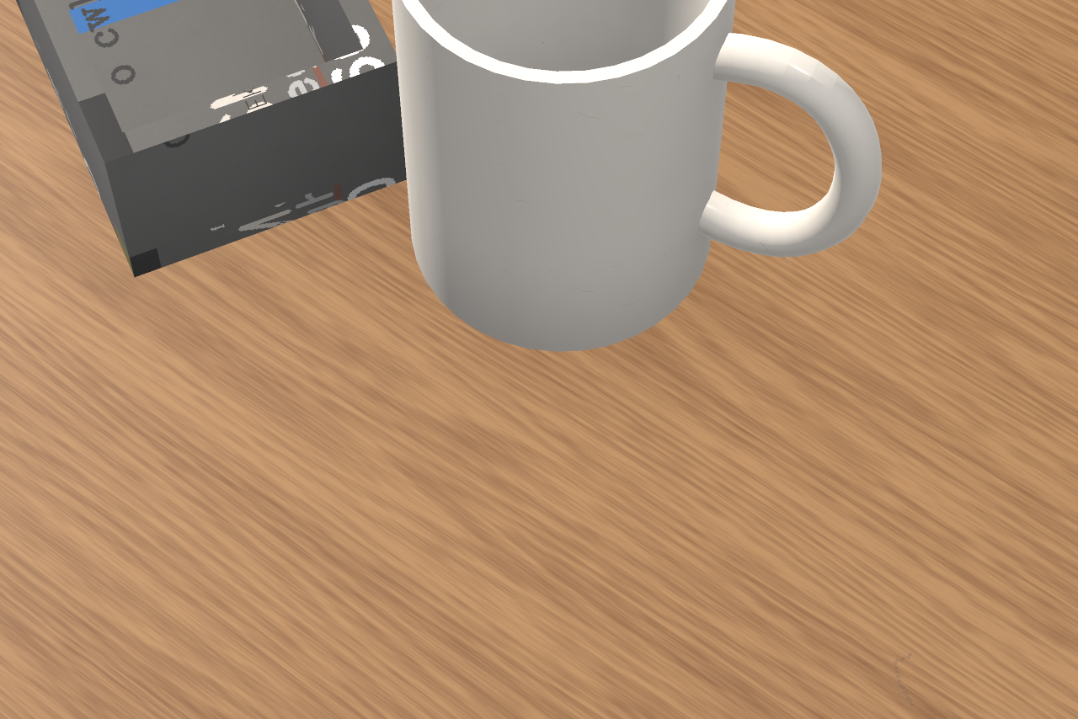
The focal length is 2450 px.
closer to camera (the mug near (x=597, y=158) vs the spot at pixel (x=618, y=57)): the mug near (x=597, y=158)
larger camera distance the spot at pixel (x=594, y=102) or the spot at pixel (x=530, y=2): the spot at pixel (x=530, y=2)
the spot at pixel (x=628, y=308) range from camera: 21.6 inches
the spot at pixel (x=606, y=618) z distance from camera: 20.6 inches
